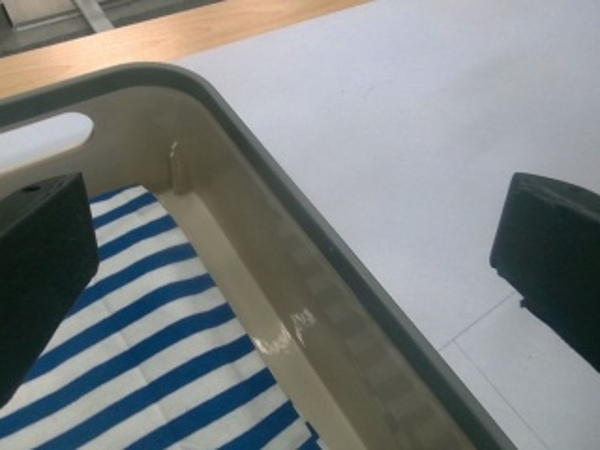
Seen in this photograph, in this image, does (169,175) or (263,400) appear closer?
(263,400)

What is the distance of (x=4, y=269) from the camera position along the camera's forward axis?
60mm

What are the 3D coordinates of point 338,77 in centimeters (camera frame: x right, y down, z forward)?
(3.2, -12.7, 35.4)

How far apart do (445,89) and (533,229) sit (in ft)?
1.048

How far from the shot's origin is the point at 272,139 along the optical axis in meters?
0.300

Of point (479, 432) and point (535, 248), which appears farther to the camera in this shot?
point (479, 432)

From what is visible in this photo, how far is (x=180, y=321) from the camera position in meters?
0.182

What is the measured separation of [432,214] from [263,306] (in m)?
0.134

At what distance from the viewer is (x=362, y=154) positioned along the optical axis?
30.5 cm

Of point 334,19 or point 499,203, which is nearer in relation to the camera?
point 499,203

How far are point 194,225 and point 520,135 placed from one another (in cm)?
27.1

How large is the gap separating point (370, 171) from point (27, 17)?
171.1 centimetres

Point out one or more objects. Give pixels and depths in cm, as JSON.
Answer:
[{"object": "striped cloth", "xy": [150, 357], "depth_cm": 17.5}]

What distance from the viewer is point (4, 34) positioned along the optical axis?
1353 mm

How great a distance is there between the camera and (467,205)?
0.959 feet

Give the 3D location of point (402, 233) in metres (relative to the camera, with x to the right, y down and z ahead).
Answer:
(0.065, 0.005, 0.270)

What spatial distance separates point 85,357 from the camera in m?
0.174

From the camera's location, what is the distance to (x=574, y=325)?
0.077 meters
